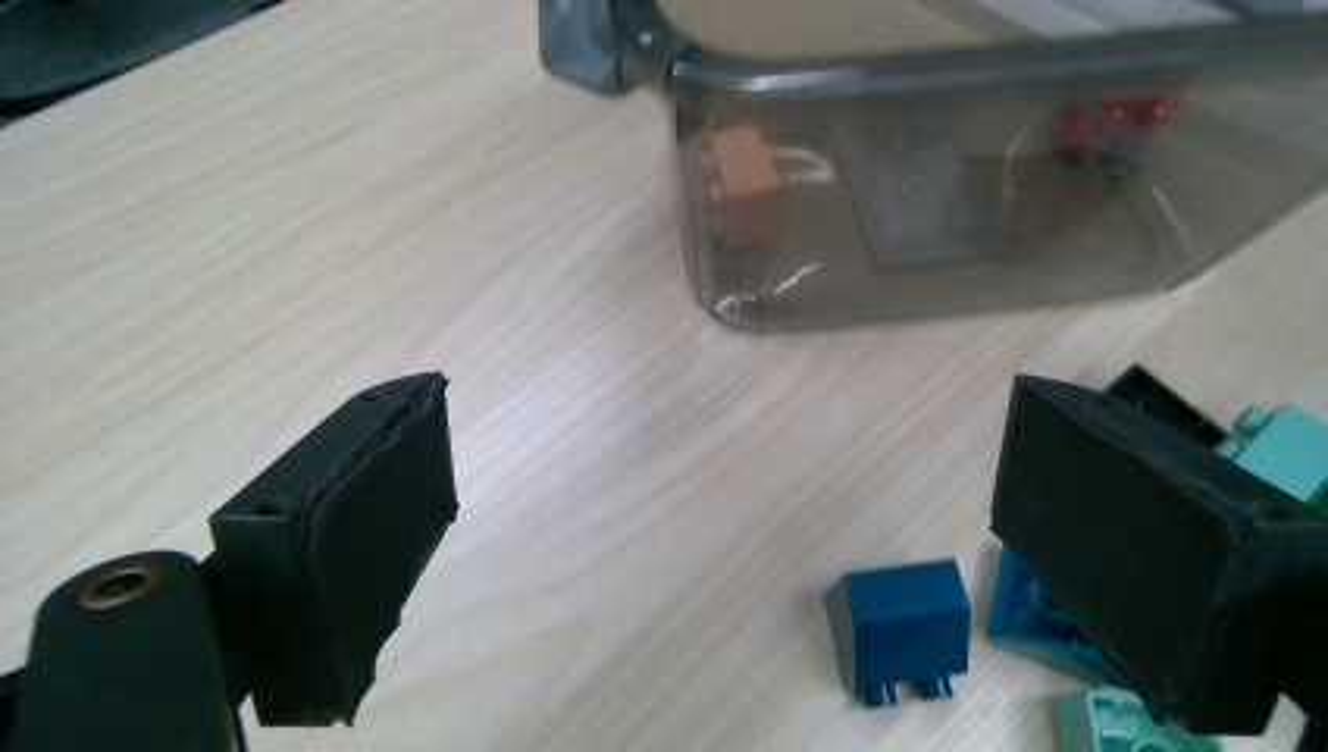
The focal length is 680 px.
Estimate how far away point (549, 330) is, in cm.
26.1
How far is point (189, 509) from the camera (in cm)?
23.4
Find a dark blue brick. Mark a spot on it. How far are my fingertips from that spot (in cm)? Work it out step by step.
Where the fingertips would meet: pixel (721, 421), depth ≈ 11.4 cm
Dark blue brick: pixel (900, 625), depth ≈ 17.9 cm
Ahead = object depth - fingertip depth = 17.9 - 11.4 = 6.5 cm
Right of the fingertips ≈ 5.3 cm
Down from the fingertips ≈ 5.8 cm
Total distance = √(ahead² + right² + down²) = √(6.5² + 5.3² + 5.8²) = 10.2 cm
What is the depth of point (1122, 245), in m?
0.217
